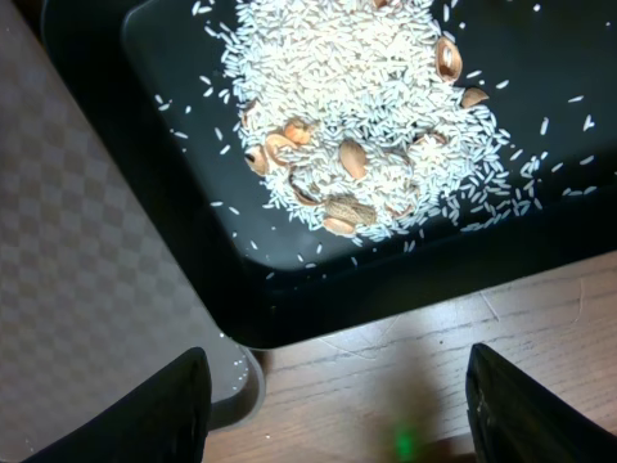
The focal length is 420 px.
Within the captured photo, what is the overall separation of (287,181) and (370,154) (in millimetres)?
46

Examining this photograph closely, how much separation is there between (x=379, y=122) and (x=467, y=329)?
0.138m

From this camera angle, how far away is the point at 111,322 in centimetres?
28.5

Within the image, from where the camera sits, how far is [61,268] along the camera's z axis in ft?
0.888

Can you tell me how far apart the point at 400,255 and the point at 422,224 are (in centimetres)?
2.2

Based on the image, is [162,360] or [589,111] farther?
[162,360]

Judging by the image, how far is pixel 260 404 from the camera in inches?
11.05

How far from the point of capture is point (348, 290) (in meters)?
0.235

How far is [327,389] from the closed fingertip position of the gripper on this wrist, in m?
0.205

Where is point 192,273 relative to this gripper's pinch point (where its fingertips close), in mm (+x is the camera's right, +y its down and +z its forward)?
(-63, -13, 120)

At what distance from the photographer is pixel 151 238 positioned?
0.829ft

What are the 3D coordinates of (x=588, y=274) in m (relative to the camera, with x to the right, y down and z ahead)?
(0.158, 0.024, 0.225)

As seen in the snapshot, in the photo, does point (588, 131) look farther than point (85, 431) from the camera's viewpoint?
Yes

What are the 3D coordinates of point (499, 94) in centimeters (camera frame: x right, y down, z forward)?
(9.0, -6.4, 19.1)

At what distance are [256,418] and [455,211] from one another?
0.208 metres

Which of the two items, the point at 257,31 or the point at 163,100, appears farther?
the point at 163,100

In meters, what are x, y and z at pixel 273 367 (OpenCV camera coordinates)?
(-0.024, 0.092, 0.285)

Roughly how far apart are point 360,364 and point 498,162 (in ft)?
0.503

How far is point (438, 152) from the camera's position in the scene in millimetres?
203

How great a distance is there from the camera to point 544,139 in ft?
0.644

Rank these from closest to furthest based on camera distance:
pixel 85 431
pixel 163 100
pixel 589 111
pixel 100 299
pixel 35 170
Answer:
pixel 85 431, pixel 589 111, pixel 163 100, pixel 35 170, pixel 100 299

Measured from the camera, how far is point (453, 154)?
204mm

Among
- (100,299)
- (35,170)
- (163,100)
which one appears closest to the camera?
(163,100)

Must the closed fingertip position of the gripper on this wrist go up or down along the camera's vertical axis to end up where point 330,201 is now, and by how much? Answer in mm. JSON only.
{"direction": "up", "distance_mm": 50}

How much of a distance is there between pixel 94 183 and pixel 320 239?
132 millimetres

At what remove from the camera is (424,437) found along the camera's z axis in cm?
29.5

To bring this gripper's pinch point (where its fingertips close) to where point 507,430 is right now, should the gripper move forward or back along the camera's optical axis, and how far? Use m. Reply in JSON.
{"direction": "back", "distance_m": 0.028}
